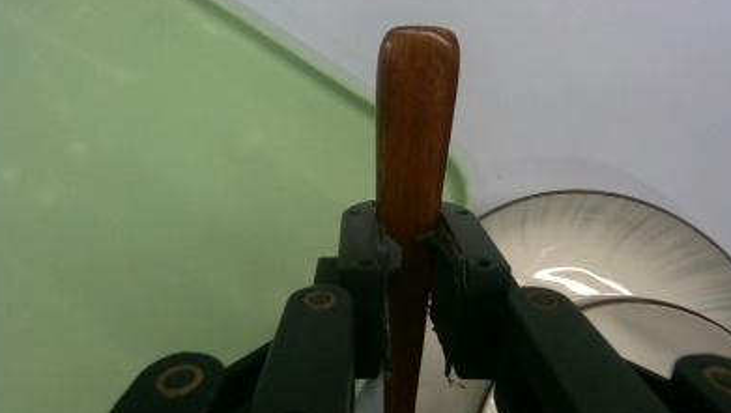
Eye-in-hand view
Query: State how much farther from the camera the spot at pixel (550, 113) is than the wooden spoon @ (417, 120). (in inches) Digits only.
Result: 5.6
Query: What's the camera depth reading for the green tray @ (141, 176)? (in inches) Digits only.
Result: 8.9
Query: Depth order question: does the spot at pixel (324, 184) come after the spot at pixel (630, 329) going away from the camera? Answer yes or no.
Result: Yes
Query: What distance is there between the green tray @ (141, 176) and the wooden spoon @ (417, 120)? (in inches) Digits only.
Result: 7.8
Query: What's the straight distance from the spot at pixel (324, 184) over to the spot at pixel (630, 329)? (in inches) Digits only.
Result: 6.0
Query: Tell me the distance from the viewpoint to the bowl @ (629, 260). (in inches) Digits only.
Result: 7.7
Query: Estimate how far from the lens the spot at pixel (630, 165) is. (in inches) Digits only.
Result: 8.6
